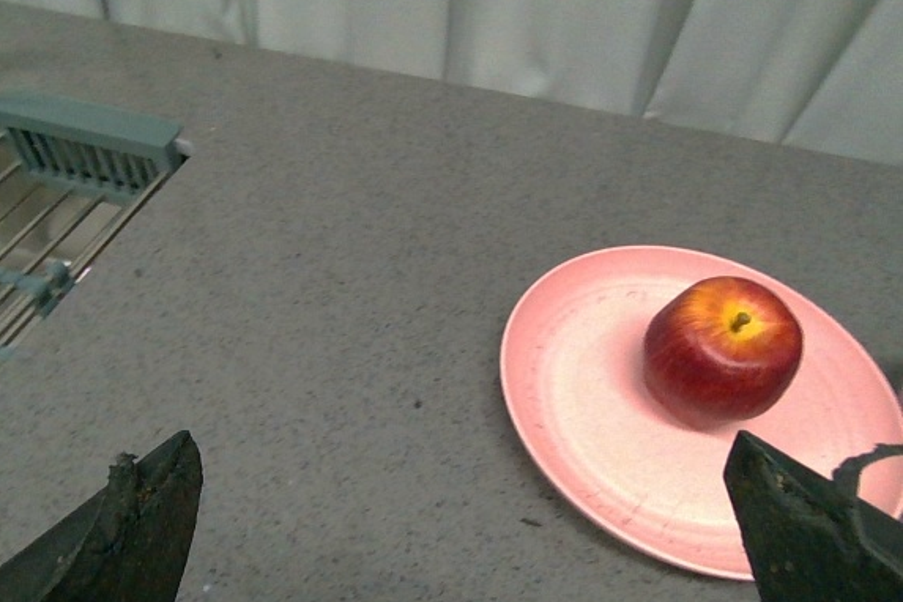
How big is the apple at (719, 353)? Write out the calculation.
Real size ≈ 8.3 cm
Edges: (665, 408), (776, 297)
Size in the image = √((776 − 665)² + (408 − 297)²) = 157 px
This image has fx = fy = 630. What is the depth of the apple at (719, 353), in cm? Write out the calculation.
Depth = focal length × real size / size in the image = 630 × 8.3 / 157 = 33.3 cm
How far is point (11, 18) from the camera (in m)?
0.731
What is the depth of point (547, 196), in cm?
52.1
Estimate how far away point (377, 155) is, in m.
0.556
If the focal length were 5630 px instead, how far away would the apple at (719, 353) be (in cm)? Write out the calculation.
Depth = focal length × real size / size in the image = 5630 × 8.3 / 157 = 297.6 cm
